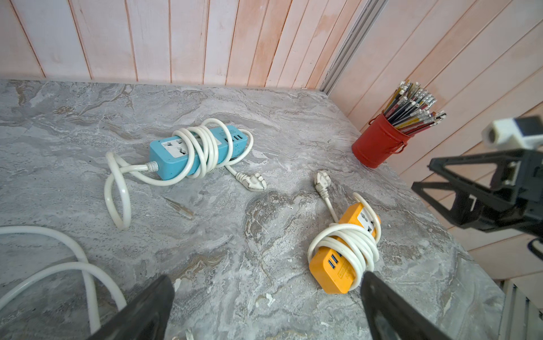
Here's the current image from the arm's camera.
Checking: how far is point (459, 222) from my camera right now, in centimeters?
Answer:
I'd say 29.1 centimeters.
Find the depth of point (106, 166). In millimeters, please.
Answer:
Its depth is about 269 millimeters.
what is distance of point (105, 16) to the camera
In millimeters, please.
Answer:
317 millimeters, roughly.
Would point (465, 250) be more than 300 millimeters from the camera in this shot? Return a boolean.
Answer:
true
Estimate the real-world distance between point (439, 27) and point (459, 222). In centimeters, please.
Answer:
roughly 47.8 centimeters
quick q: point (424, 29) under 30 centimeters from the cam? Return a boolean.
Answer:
false
